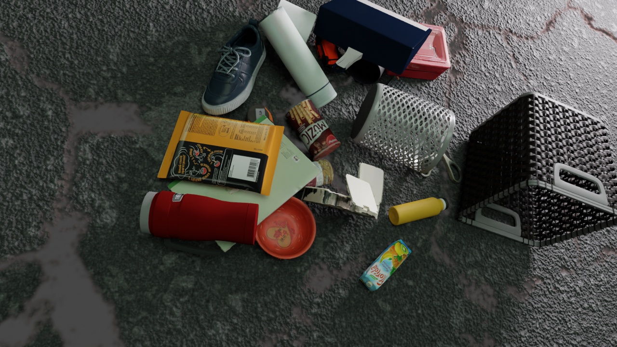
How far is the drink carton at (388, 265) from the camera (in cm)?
94.3
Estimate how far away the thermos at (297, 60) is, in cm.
98.9
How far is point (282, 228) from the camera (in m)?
0.88
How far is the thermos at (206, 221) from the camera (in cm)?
80.3
